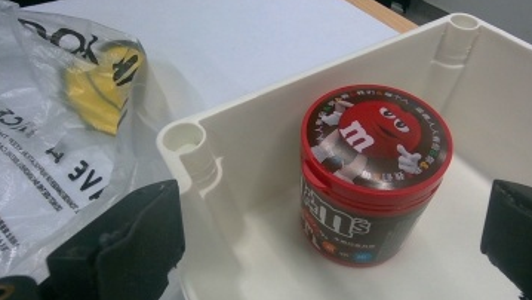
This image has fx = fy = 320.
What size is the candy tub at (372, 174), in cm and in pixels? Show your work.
True size ≈ 9.0 cm
Opposite edges: (377, 85), (377, 263)
Apparent size = 263 − 85 = 178 px
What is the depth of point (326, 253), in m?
0.173
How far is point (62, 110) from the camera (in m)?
0.243
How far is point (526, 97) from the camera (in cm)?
18.1
